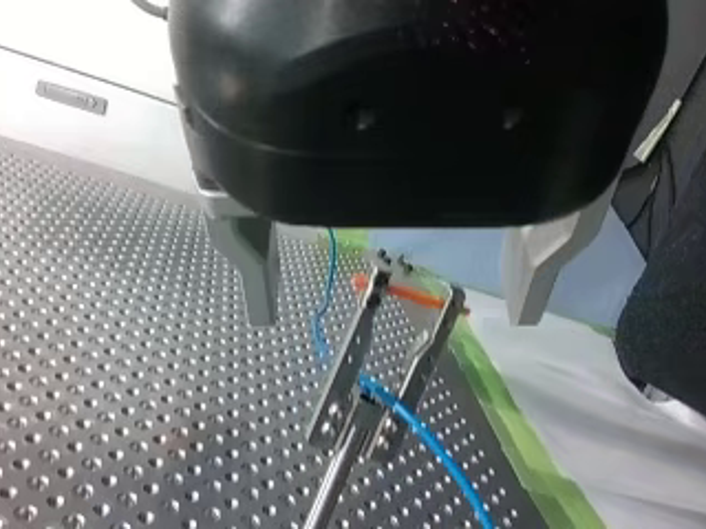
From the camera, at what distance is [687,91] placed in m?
1.271

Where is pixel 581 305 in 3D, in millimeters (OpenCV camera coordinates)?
(360, 65, 1064)

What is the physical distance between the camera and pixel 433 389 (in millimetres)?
545

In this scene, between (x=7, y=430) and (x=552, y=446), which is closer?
(x=7, y=430)

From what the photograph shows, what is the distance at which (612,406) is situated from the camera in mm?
706

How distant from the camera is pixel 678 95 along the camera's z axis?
50.21 inches

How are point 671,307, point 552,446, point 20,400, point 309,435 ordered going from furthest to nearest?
point 671,307
point 552,446
point 20,400
point 309,435

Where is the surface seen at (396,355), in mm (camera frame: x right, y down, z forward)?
(38, 80, 583)

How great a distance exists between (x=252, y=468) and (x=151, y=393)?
0.080 meters

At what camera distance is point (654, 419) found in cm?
73.6

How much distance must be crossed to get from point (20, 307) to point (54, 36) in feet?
2.828

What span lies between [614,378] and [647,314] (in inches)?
3.84

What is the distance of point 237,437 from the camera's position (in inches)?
15.12

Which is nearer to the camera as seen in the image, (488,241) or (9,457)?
(9,457)

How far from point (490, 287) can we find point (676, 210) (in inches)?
10.37

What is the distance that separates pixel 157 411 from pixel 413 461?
16.5cm

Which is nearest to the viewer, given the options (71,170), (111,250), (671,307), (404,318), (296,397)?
(296,397)

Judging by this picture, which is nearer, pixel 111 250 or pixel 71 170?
pixel 111 250

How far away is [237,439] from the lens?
0.383 metres

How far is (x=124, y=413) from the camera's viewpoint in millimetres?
374

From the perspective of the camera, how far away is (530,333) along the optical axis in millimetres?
806

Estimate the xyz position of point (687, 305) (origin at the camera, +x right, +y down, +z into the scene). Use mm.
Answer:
(405, 50, 822)

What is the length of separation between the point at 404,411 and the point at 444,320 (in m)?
0.032
